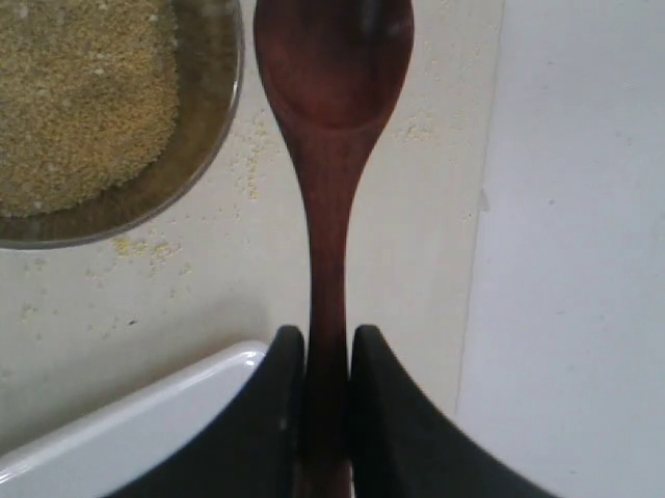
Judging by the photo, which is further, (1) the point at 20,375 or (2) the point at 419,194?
(2) the point at 419,194

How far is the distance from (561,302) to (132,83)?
1.323 ft

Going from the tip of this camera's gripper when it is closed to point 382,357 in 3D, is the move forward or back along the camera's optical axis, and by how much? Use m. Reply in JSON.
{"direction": "back", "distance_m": 0.021}

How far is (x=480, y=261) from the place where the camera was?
51.3 centimetres

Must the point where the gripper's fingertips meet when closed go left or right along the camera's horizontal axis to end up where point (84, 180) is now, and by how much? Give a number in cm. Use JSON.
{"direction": "left", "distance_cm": 9.1}

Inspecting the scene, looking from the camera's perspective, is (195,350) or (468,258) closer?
(195,350)

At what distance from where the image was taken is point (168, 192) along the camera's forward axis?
0.20 m

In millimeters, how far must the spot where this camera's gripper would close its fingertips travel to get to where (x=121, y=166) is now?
127

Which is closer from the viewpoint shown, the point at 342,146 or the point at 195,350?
the point at 342,146

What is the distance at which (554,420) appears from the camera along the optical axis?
1.596 ft

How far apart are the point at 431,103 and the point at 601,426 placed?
32.0 centimetres

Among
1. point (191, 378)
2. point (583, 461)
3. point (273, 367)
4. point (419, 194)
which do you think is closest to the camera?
point (273, 367)

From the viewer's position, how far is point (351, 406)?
10.6cm

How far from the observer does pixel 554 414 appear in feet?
1.59

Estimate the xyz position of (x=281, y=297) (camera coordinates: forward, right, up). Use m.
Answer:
(0.335, -0.032, -0.045)

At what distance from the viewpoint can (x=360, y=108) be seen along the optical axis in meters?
0.11

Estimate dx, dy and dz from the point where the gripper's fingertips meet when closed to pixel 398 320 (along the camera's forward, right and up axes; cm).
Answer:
(32.2, 6.0, -4.7)

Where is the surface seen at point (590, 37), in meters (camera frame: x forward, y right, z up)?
(0.405, 0.204, 0.149)

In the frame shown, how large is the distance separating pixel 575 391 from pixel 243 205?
1.173 feet

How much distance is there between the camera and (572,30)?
414 mm

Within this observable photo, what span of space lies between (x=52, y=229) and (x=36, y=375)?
100 mm

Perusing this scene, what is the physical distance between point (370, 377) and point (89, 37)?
166 millimetres

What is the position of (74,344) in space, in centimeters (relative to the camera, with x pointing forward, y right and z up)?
(24.6, -12.2, -5.6)

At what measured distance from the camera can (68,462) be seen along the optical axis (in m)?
0.26

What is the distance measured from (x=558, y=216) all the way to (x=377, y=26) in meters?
0.39

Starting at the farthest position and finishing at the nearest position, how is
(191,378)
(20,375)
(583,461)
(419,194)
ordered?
(583,461)
(419,194)
(191,378)
(20,375)

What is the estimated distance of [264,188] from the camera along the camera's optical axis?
30.6 centimetres
